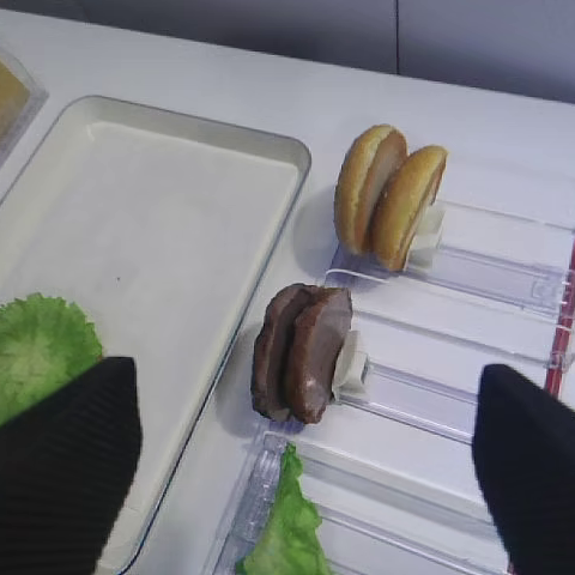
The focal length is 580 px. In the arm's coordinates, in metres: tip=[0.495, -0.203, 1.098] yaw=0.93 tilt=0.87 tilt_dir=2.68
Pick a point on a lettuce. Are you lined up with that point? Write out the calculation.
Lettuce: pixel (40, 342)
Spot straight below the gripper: (405, 511)
Offset right in the picture: about -0.265 m
Offset up in the picture: about 0.120 m
Picture right, in the arm's axes = (cos(yaw), sin(yaw)) = (cos(0.93), sin(0.93)) = (0.598, 0.802)
Picture up, in the arm's axes = (-sin(yaw), cos(yaw)) = (-0.802, 0.598)
Move = offset right * picture right + offset up * picture up = -0.265 * (0.598, 0.802) + 0.120 * (-0.802, 0.598) = (-0.255, -0.141) m
Goal = tip + move = (0.495, -0.203) + (-0.255, -0.141) = (0.240, -0.344) m
Length of the move = sqrt((-0.255)^2 + (-0.141)^2) = 0.291 m
Lined up (within 0.02 m)? 0.291 >= 0.02, so no
